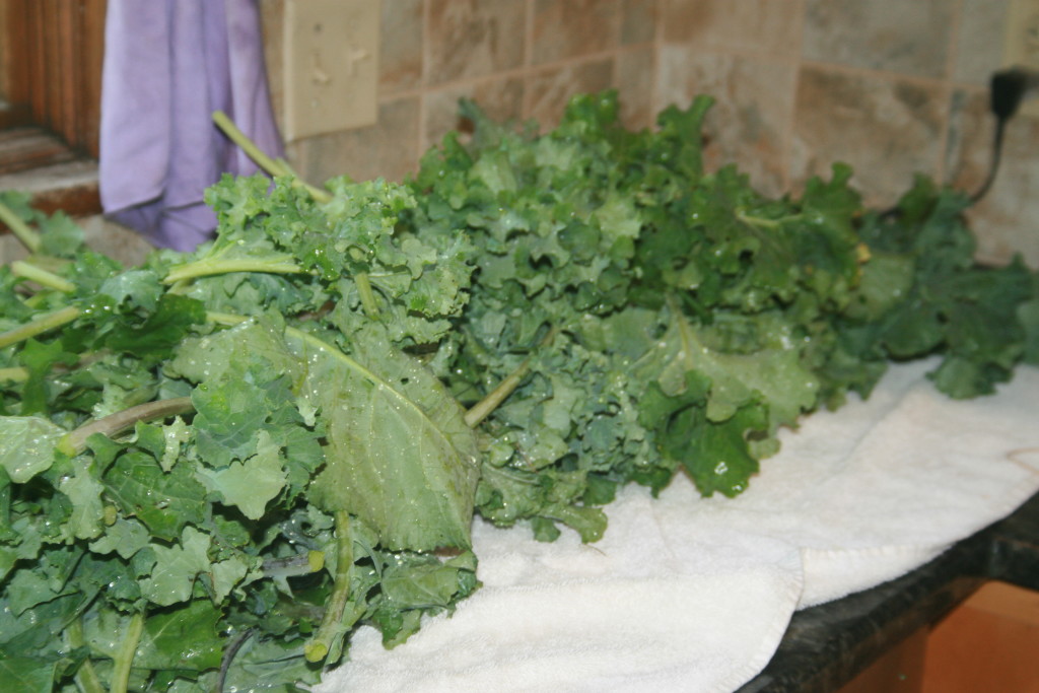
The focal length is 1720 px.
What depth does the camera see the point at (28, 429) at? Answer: 77.3 cm
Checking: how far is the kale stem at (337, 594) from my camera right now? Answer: 82.9 cm
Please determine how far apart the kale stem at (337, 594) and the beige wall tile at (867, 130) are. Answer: 58.2 cm
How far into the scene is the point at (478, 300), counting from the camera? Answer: 91.3 cm
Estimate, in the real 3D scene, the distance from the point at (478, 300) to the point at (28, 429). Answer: 25.0 cm
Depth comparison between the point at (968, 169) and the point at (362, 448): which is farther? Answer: the point at (968, 169)
